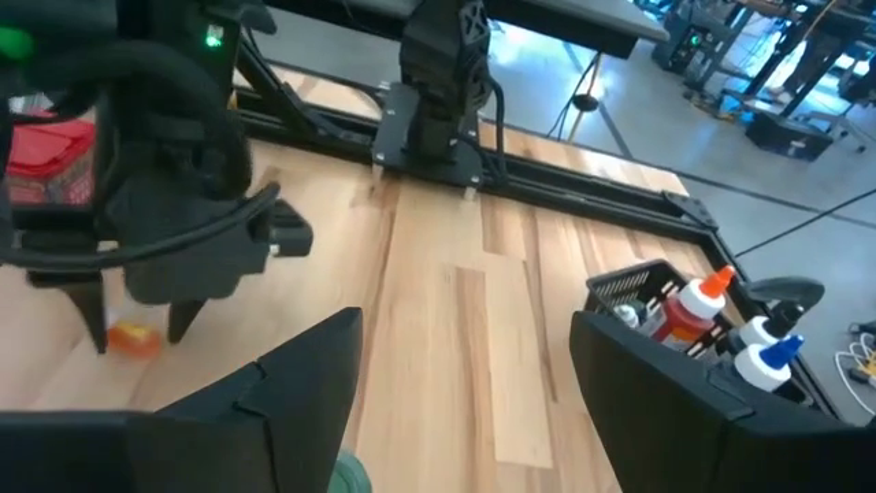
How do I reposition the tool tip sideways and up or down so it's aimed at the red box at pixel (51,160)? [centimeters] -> 25.1 centimetres to the left and 1.0 centimetres up
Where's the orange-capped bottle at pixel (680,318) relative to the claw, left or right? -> right
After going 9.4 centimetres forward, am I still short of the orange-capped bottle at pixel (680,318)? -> yes
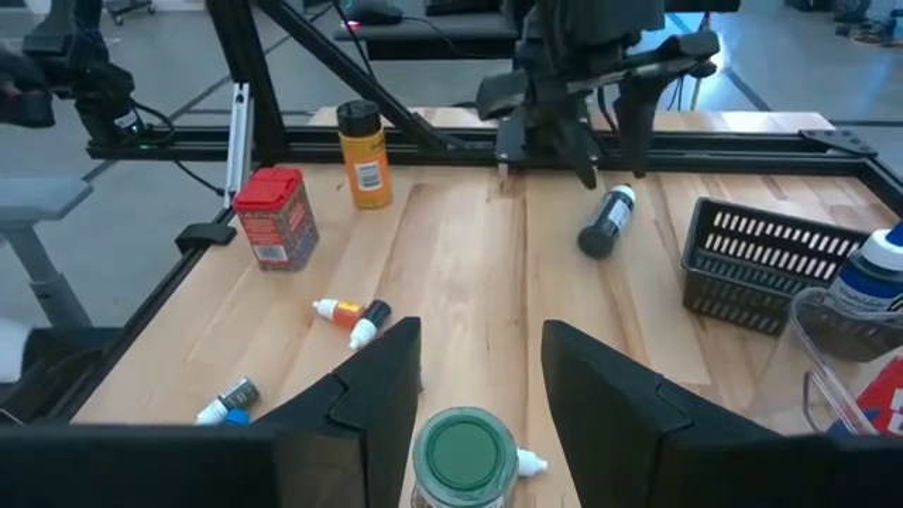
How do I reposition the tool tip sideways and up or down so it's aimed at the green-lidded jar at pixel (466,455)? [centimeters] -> 0.3 centimetres to the left and 9.1 centimetres down
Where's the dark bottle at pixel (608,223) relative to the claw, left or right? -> right
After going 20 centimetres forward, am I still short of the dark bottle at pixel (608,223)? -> yes
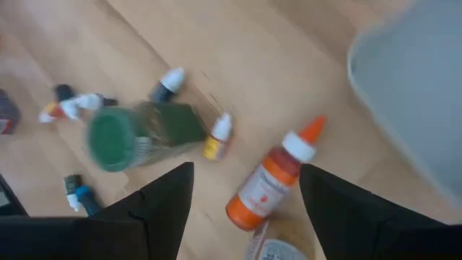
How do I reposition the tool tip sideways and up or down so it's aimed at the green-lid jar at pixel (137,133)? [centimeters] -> 7.0 centimetres to the left and 0.1 centimetres up
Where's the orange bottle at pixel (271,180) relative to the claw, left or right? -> right
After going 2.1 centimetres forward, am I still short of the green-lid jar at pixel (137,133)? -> yes
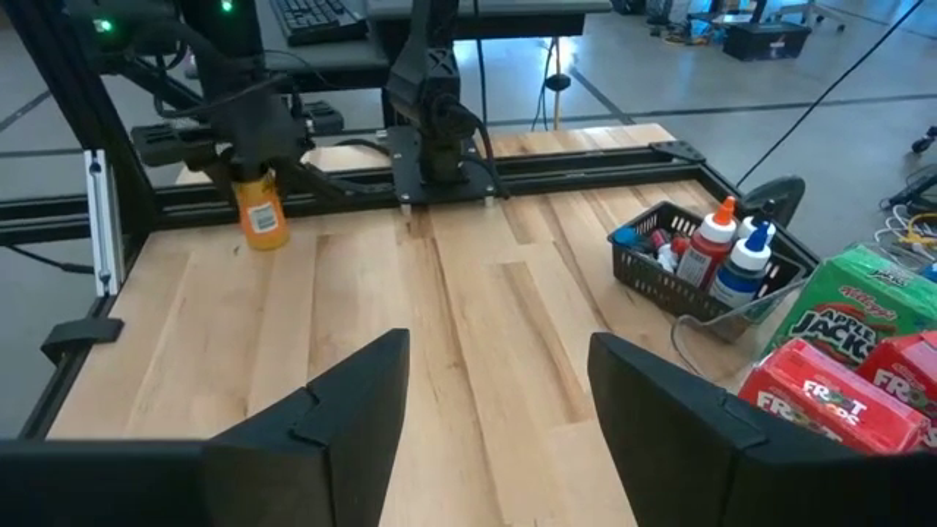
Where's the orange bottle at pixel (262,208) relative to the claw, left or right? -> left
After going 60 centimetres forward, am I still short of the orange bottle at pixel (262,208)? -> no
